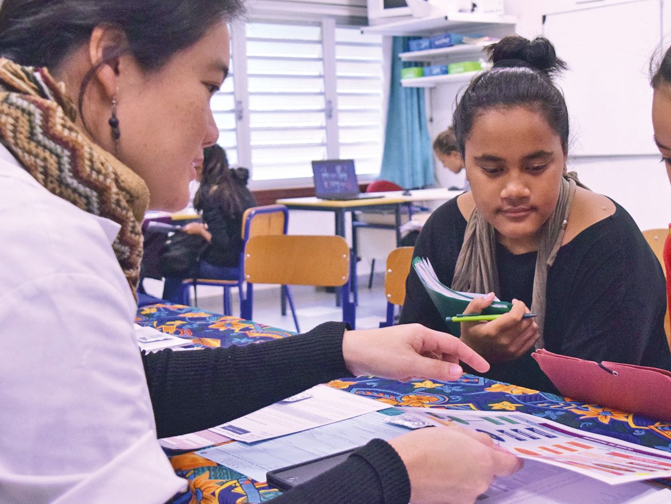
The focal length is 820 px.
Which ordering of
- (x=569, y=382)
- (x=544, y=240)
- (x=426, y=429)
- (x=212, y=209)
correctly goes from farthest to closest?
(x=212, y=209)
(x=544, y=240)
(x=569, y=382)
(x=426, y=429)

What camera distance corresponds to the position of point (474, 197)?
1.62 metres

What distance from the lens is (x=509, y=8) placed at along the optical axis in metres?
6.35

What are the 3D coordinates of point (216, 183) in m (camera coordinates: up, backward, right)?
(0.39, -4.68, -0.67)

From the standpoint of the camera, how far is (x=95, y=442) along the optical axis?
61 cm

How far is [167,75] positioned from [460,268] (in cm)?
94

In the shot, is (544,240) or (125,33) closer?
(125,33)

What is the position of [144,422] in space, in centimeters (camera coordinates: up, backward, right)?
(-13, -65, -15)

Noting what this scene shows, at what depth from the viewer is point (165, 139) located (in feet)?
2.90

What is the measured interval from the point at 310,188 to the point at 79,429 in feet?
20.4

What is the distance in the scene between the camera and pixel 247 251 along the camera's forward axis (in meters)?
3.11

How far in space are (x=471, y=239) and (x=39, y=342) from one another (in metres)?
1.19

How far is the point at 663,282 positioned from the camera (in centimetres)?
157

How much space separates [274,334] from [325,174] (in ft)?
14.2

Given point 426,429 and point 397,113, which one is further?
point 397,113

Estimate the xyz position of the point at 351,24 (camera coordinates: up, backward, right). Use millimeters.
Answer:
(1906, -6915, 142)

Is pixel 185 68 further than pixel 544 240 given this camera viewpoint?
No

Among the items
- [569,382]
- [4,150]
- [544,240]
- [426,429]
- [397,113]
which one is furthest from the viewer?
[397,113]

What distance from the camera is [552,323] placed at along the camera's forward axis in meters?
1.55

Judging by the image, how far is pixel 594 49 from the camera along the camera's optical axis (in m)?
5.45

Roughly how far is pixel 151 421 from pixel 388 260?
2074mm

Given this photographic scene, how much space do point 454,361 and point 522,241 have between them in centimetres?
52

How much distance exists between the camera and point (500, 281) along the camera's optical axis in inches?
64.6
